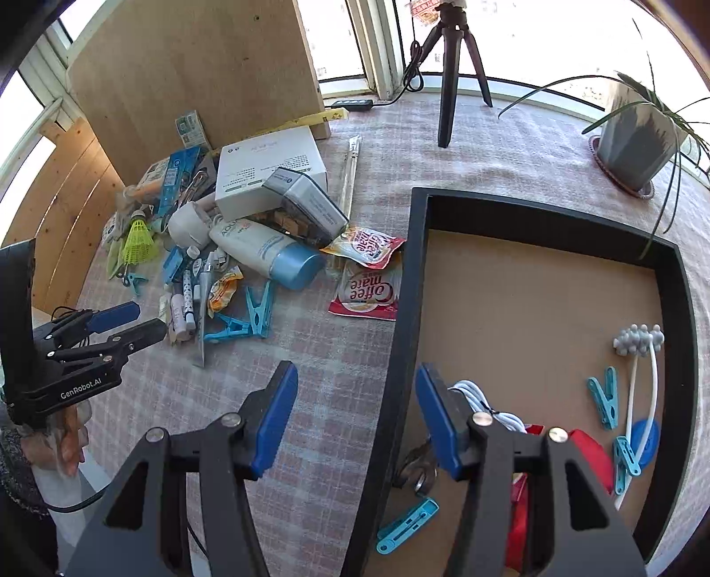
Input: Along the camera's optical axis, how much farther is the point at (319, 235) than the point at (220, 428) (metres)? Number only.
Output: 0.178
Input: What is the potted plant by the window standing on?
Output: The potted plant is standing on a round saucer.
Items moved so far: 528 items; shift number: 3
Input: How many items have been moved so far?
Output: 528 items
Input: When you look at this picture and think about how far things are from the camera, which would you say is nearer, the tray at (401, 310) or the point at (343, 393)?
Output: tray at (401, 310)
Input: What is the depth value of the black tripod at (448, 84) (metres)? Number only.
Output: 0.229
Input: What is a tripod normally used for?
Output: A tripod is normally used to hold a camera or other device steady.
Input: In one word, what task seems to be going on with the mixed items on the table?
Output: Sorting
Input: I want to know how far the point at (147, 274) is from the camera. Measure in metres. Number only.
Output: 0.315
